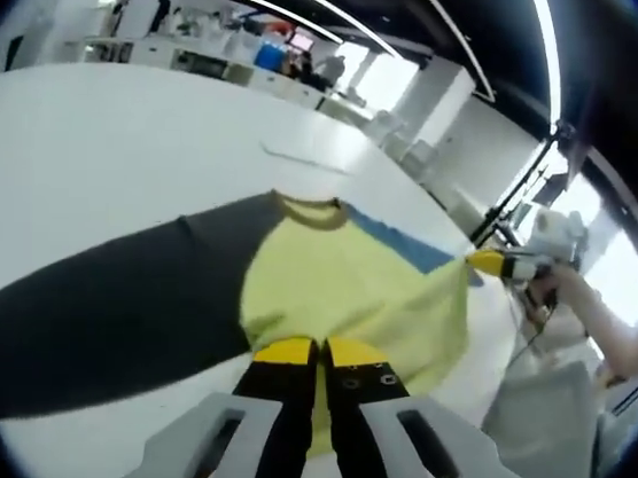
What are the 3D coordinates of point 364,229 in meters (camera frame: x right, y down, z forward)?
(0.075, -0.015, 0.400)

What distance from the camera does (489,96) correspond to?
10.949 feet

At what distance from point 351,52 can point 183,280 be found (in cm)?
753.3

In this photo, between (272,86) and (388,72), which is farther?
(388,72)

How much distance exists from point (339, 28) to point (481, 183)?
18.207 feet

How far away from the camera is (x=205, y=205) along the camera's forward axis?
0.848 ft

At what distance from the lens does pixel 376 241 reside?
1.291 feet

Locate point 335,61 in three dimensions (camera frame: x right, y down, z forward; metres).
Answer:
(0.327, -3.430, 3.789)

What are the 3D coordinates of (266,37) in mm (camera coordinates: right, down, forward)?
(-1250, -4833, 4248)

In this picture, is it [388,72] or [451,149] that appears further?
[388,72]

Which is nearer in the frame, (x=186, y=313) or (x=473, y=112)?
(x=186, y=313)

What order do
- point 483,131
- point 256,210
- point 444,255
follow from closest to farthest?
point 256,210 < point 444,255 < point 483,131

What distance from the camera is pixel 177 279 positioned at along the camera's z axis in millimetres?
179

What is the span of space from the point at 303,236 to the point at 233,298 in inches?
5.24

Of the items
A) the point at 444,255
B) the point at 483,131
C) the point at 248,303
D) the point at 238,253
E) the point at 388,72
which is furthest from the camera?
the point at 388,72

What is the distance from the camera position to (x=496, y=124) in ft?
11.379

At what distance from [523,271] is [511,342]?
1.112 ft

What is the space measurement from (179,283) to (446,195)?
5156 millimetres

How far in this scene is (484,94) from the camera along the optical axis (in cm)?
343.3

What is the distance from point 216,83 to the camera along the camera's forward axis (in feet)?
2.291

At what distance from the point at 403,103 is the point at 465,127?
1446 millimetres

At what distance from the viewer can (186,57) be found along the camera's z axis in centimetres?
206.0

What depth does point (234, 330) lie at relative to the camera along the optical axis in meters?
0.175
